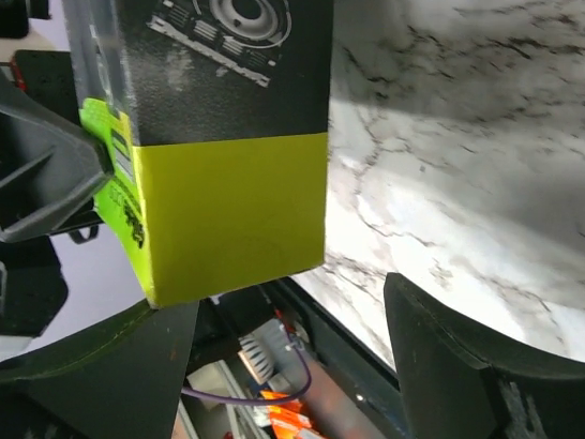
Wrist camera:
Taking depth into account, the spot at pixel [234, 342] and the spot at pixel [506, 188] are 43 centimeters apart.
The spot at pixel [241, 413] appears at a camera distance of 242 centimeters.
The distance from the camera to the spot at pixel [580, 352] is 15 centimeters.
